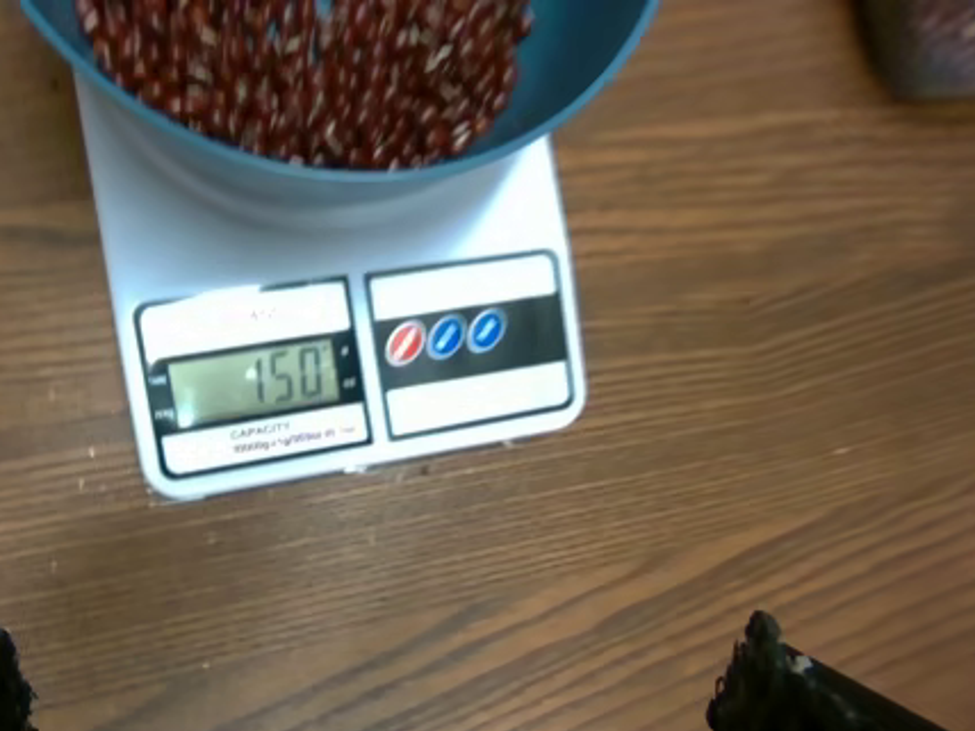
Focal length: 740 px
> How far in front of the tool tip does the display sit along the gripper's axis, ignoring sideways offset, in inches? Digits only.
5.8
> what's the side-to-side gap from the fingers to the white scale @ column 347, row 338
Report lengths in inches.
left 0.5
> Is the display positioned to the left or right of the gripper in this frame?
left
> Approach-axis distance from fingertips to the white scale, please. Report lengths in inches. Digits only.
6.2
